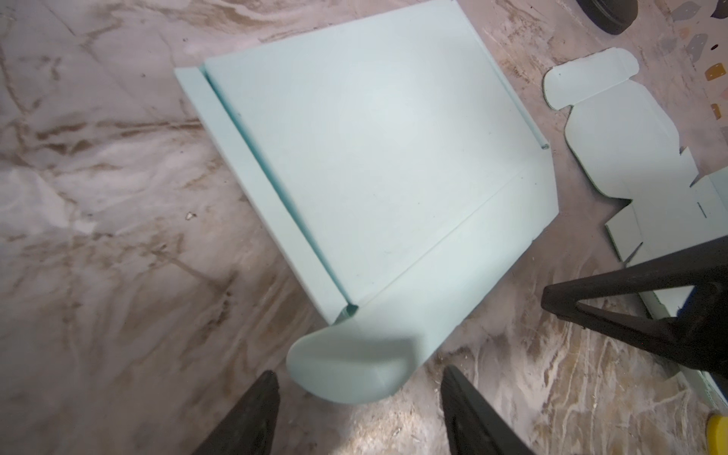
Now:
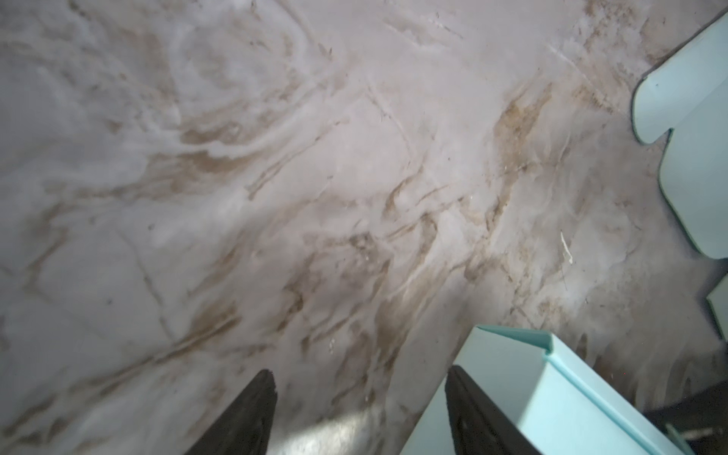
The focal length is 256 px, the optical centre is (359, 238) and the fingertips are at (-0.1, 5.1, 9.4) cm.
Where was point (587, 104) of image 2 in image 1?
[510, 71]
